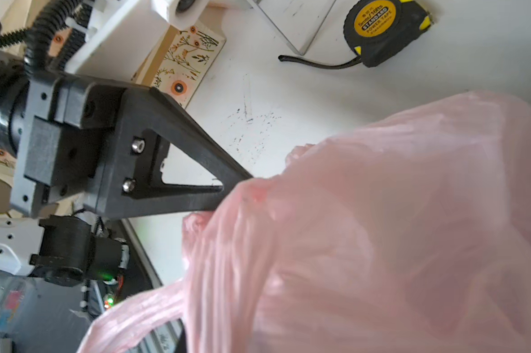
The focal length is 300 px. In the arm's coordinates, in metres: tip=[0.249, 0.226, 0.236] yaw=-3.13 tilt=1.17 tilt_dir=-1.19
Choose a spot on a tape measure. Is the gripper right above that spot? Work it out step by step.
Tape measure: at (387, 20)
Spot straight below the gripper: (401, 323)
Offset right in the picture: about 0.071 m (as if seen from straight overhead; perspective puts the point's pixel left of the landing spot)
Offset up in the picture: about 0.249 m
Picture right, in the arm's axes = (cos(yaw), sin(yaw)) = (cos(-3.13), sin(-3.13)) = (-1.000, -0.012)
Picture up, in the arm's axes = (-sin(yaw), cos(yaw)) = (0.012, -1.000)
Move = offset right * picture right + offset up * picture up = 0.071 * (-1.000, -0.012) + 0.249 * (0.012, -1.000) = (-0.068, -0.250) m
Goal = tip + move = (0.249, 0.226) + (-0.068, -0.250) = (0.181, -0.024) m
Distance to move = sqrt((-0.068)^2 + (-0.250)^2) = 0.259 m
Lined up (within 0.02 m)? 0.259 >= 0.02, so no
